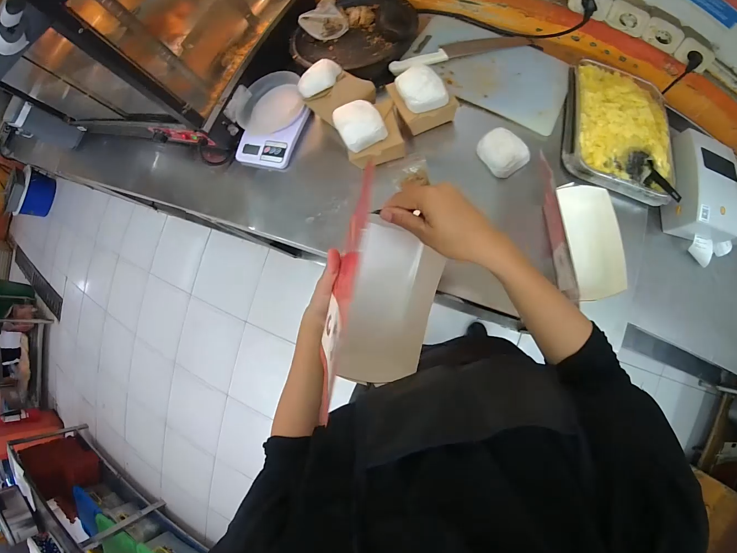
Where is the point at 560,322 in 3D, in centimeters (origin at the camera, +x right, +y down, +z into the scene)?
(20.2, 4.7, 31.6)

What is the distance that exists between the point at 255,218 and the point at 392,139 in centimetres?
32.3

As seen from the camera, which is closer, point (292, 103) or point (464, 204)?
point (464, 204)

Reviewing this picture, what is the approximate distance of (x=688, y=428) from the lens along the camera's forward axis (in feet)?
2.987

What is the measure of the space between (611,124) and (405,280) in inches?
19.28

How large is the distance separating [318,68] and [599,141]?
0.547 m

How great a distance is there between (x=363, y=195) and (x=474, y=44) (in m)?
0.443

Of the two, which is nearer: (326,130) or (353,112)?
(353,112)

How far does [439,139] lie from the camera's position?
0.636 meters

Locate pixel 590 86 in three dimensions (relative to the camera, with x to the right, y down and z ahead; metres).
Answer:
(0.435, -0.392, 0.496)

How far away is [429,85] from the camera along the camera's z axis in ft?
1.638

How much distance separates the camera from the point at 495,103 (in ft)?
1.903

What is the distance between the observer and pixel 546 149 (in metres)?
0.559

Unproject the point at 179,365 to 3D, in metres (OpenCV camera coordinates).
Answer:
(-1.108, 0.498, 1.698)

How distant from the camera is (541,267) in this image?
1.964 ft

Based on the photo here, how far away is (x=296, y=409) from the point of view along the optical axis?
42.4 cm

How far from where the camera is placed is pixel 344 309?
0.414 metres

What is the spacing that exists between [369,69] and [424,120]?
18.7 cm

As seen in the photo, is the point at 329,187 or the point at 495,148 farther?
the point at 329,187

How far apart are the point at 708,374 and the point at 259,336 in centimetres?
209.7

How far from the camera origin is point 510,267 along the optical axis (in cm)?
31.1
